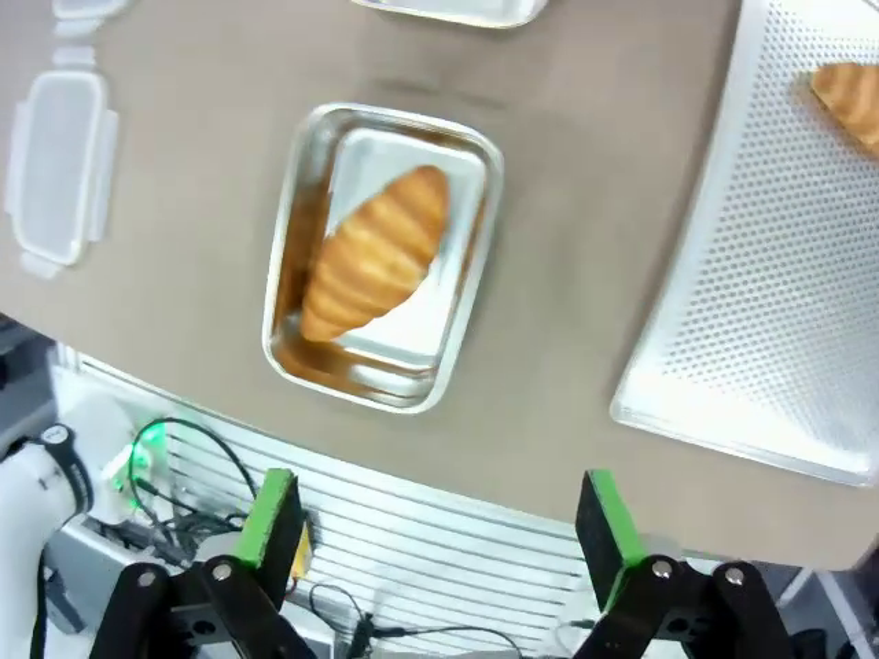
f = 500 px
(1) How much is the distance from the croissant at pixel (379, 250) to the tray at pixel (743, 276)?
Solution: 26.0 cm.
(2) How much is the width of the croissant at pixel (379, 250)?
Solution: 6.5 cm.
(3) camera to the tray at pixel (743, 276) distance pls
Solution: 31.7 cm.
